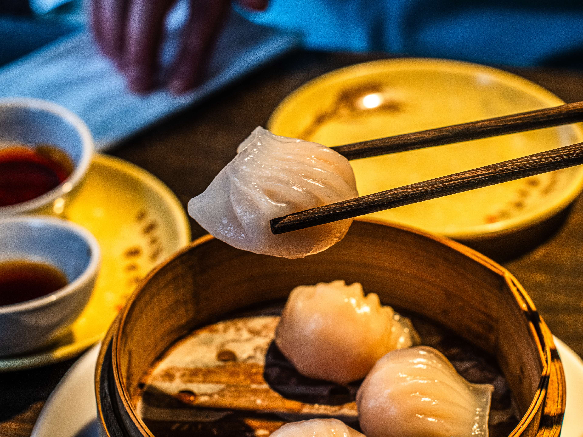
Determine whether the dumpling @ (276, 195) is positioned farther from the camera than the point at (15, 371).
no
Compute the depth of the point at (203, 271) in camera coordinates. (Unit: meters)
0.317 m
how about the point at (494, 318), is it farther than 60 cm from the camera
no
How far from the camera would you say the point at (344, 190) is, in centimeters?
26.8 cm
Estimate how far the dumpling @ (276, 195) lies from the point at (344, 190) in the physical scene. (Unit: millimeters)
22 mm
